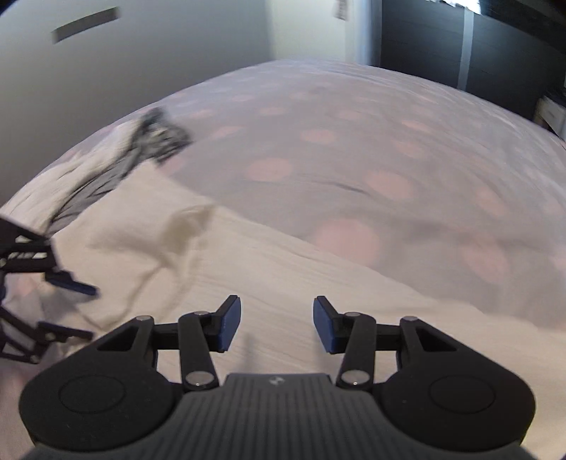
- farther from lens, the point at (350,284) or the point at (121,84): the point at (121,84)
- the point at (322,46) range from camera: 1817 millimeters
- the point at (314,109) range from camera: 567 millimeters
